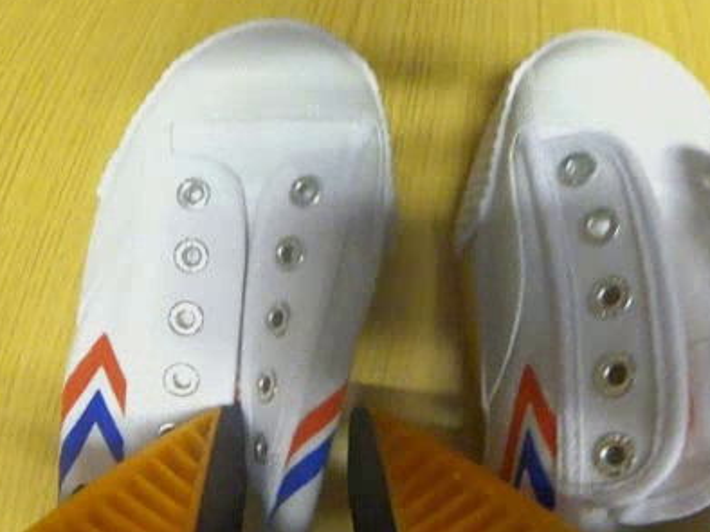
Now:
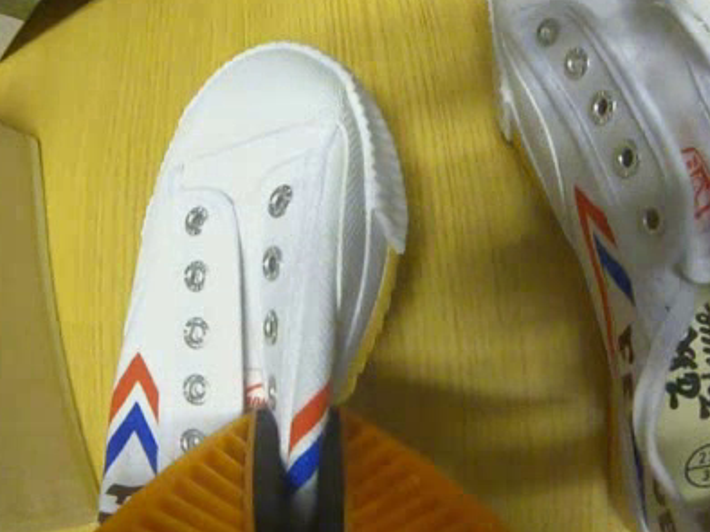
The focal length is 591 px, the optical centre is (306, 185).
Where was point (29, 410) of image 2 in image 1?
out of view
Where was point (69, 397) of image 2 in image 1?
out of view
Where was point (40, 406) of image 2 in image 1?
out of view
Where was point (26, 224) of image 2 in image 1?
out of view
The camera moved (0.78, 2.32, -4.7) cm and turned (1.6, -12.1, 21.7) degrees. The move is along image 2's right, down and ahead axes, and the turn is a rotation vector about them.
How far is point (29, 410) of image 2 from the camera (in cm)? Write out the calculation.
Match in image 1: out of view, so can't triangulate
Depth by eye ≈ 25.3 cm
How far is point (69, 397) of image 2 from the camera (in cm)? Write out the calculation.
Match in image 1: out of view, so can't triangulate
Depth by eye ≈ 28.2 cm
